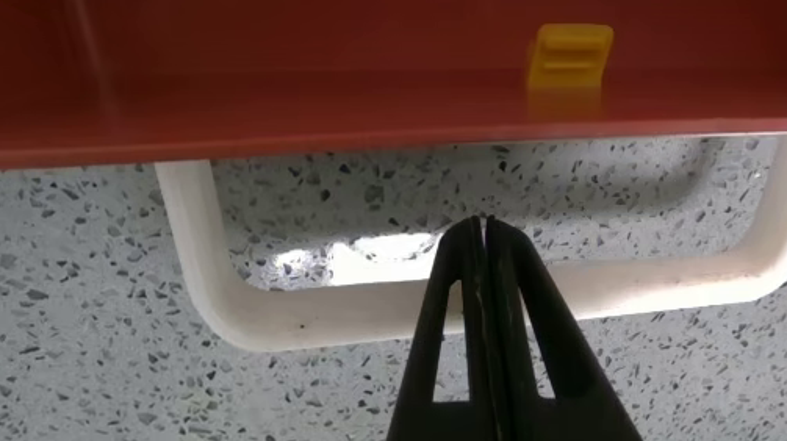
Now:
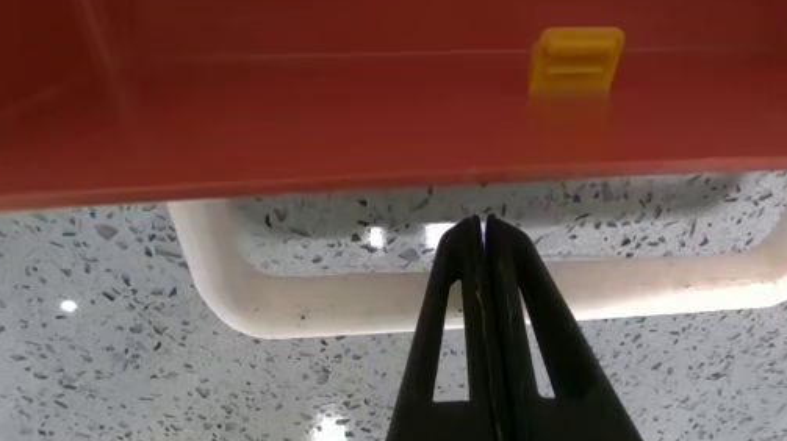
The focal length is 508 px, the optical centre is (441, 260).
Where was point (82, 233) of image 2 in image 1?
[126, 421]
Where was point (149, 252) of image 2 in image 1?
[183, 431]
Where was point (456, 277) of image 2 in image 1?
on the gripper
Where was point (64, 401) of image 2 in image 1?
out of view
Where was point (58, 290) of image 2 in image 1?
out of view
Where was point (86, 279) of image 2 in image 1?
out of view
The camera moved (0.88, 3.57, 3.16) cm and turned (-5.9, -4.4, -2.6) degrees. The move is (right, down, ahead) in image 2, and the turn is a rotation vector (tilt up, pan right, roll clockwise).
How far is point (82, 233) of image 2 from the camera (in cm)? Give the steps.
Match in image 1: (126, 421)
Lens distortion: small
With the camera's turn undone = (126, 421) rotated by (5.9, 4.4, 2.6) degrees = (179, 347)
Shift in y = 347 - 233 = 114 px
Pixels from centre = 347 - 260 = 87 px
Depth = (focal length × move down - pixels from centre × move ahead) / shift = (508 × 3.57 - 87 × 3.16) / 114 = (1813.56 - 274.92) / 114 = 1538.64 / 114 = 13.5 cm
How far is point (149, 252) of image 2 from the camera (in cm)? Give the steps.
Match in image 1: (183, 431)
Lens distortion: small
With the camera's turn undone = (183, 431) rotated by (5.9, 4.4, 2.6) degrees = (231, 360)
Shift in y = 360 - 252 = 108 px
Pixels from centre = 360 - 260 = 100 px
Depth = (focal length × move down - pixels from centre × move ahead) / shift = (508 × 3.57 - 100 × 3.16) / 108 = (1813.56 - 316) / 108 = 1497.56 / 108 = 13.9 cm
